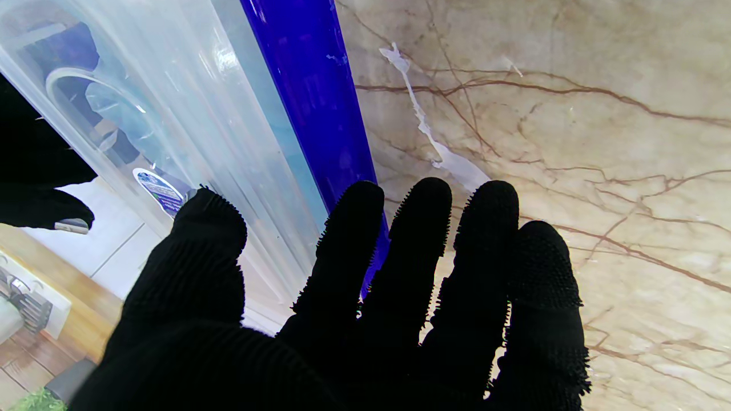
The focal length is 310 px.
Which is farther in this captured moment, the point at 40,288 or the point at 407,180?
the point at 40,288

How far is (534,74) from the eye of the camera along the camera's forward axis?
0.10m

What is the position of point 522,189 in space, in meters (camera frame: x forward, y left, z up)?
(0.133, -0.070, 0.011)

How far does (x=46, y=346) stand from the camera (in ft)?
1.40

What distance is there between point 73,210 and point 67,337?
41.2cm

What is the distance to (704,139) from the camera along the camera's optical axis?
0.294 feet

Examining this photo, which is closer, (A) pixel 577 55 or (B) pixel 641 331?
(A) pixel 577 55

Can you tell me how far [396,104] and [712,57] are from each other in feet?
0.31

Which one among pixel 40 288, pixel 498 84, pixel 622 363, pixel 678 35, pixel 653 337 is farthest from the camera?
pixel 40 288

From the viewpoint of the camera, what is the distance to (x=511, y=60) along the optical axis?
101mm

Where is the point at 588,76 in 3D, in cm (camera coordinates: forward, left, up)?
(9.4, -7.0, 4.2)

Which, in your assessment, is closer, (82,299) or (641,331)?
(641,331)

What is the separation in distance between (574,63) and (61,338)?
63.3 centimetres

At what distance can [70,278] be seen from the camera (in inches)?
19.00

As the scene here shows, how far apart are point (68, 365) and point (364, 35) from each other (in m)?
0.56

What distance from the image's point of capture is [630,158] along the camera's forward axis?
0.10m

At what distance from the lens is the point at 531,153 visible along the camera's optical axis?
11.9 centimetres

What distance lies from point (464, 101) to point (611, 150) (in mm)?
52

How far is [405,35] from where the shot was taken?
11.2 centimetres

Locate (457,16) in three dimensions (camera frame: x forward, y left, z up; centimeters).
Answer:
(10.0, -3.2, 6.4)

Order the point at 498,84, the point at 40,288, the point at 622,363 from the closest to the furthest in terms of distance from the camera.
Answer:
the point at 498,84, the point at 622,363, the point at 40,288

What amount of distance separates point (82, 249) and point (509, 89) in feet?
2.13

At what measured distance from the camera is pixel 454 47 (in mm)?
107
